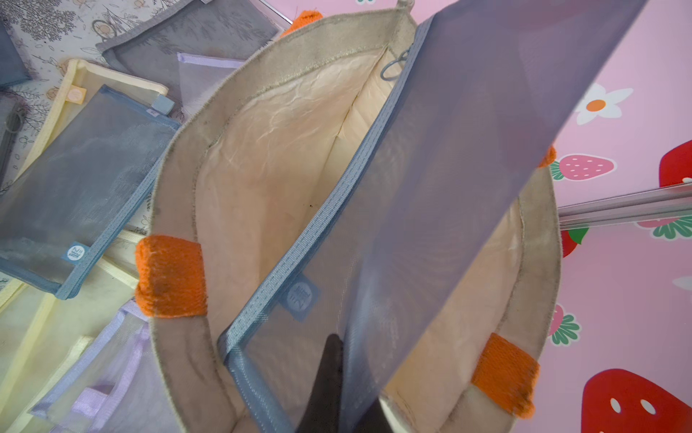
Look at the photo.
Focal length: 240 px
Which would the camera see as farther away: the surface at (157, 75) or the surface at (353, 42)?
the surface at (157, 75)
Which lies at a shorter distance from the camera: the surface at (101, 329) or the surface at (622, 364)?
the surface at (101, 329)
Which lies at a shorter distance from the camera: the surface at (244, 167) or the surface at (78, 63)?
the surface at (244, 167)
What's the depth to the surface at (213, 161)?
approximately 134 mm
